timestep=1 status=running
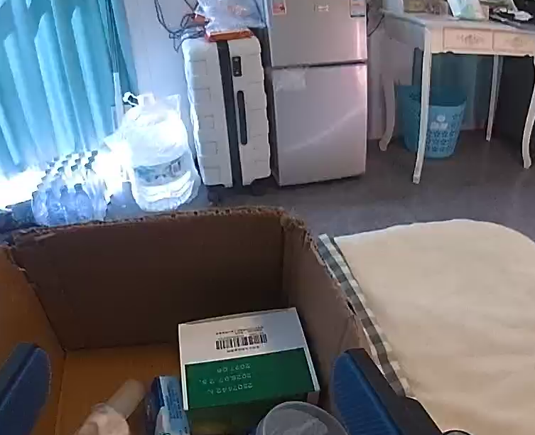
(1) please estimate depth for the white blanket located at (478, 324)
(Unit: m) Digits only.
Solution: 0.40
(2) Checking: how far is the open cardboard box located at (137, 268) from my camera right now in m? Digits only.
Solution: 0.32
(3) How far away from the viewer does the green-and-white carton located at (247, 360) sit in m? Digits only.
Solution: 0.29
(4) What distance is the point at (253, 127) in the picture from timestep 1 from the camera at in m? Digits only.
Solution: 1.63
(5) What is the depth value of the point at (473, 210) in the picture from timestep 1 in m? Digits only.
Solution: 1.66
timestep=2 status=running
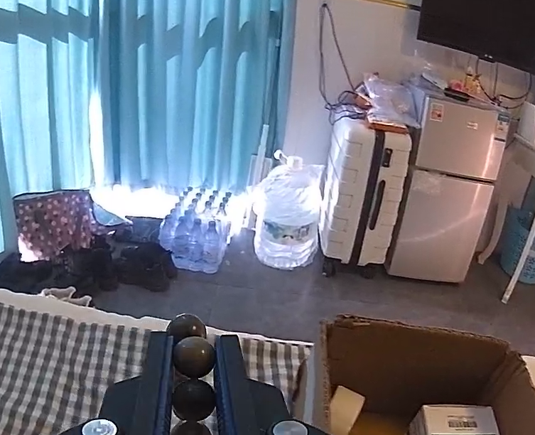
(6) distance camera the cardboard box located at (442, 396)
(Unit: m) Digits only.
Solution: 0.45
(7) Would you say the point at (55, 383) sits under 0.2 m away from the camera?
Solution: nope
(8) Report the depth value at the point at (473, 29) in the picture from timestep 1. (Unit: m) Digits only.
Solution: 1.53
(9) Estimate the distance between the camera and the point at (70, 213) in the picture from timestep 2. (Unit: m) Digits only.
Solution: 1.70
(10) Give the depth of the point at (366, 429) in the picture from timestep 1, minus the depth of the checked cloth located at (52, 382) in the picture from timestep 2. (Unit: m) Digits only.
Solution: -0.36
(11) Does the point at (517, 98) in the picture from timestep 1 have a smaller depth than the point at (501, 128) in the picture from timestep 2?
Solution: nope
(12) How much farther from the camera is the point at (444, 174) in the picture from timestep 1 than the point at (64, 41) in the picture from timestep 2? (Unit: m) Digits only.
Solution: 0.28
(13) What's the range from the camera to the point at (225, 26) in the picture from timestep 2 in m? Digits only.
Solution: 1.88
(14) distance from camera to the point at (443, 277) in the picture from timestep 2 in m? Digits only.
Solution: 1.88
